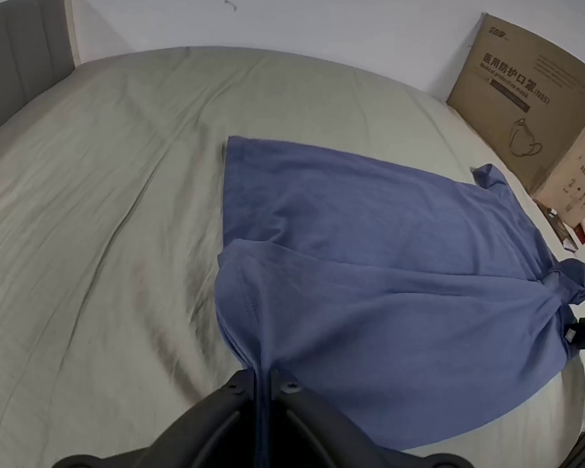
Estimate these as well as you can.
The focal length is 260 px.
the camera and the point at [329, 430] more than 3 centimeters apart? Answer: yes
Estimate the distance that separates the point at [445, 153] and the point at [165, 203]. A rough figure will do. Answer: 53 centimeters
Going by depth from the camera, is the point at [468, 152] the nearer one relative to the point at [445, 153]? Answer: no
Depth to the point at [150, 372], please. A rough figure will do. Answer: The point at [150, 372] sits about 14 centimeters away.
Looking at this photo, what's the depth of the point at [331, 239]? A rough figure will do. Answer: Looks like 23 centimeters.
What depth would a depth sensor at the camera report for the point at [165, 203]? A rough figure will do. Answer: It's about 23 centimeters away.
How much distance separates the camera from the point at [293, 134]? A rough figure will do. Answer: Roughly 36 centimeters from the viewpoint.
